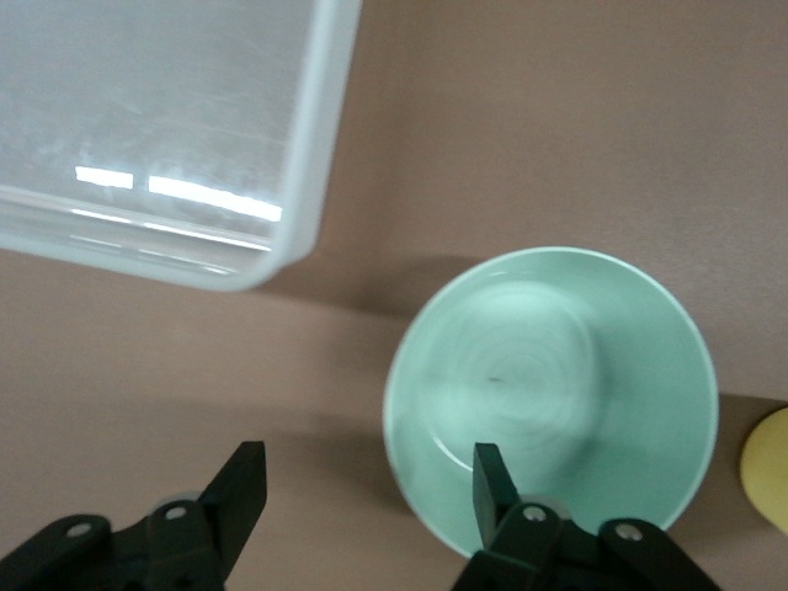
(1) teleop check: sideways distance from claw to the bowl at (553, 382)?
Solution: 7.9 centimeters right
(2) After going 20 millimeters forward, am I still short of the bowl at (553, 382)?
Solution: yes
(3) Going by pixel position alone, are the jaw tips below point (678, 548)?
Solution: no
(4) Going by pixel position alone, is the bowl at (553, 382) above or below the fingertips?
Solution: above
